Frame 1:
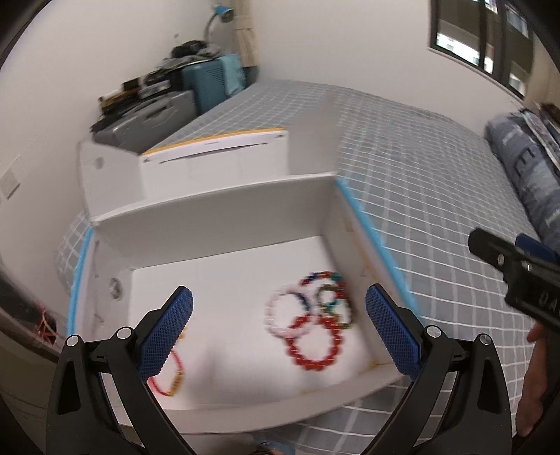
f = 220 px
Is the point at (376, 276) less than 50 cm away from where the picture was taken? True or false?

true

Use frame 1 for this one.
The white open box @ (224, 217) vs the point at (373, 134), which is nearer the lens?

the white open box @ (224, 217)

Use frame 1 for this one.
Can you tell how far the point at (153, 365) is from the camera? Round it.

about 6 cm

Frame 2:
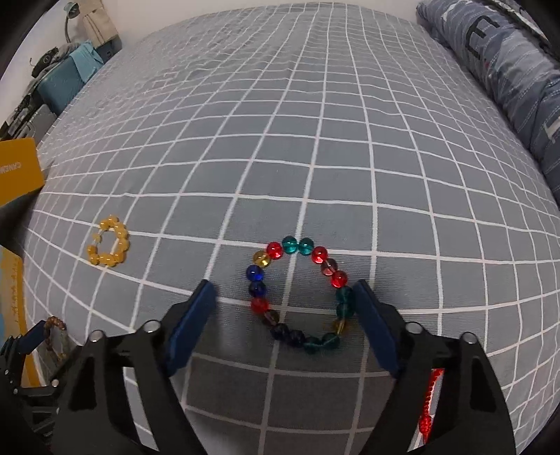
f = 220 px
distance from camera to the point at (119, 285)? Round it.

about 12 cm

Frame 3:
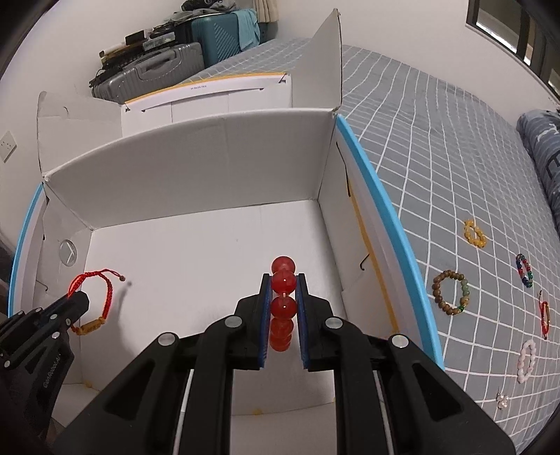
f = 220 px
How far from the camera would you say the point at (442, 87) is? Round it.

about 62 cm

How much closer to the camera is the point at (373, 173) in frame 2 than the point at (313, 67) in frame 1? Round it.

78 cm

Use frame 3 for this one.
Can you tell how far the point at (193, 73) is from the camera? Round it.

about 65 cm

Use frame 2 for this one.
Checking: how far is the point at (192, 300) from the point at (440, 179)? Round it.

about 21 cm

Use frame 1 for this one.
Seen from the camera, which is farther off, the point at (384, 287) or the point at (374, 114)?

the point at (374, 114)

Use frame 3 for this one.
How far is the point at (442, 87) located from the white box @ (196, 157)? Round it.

about 106 cm

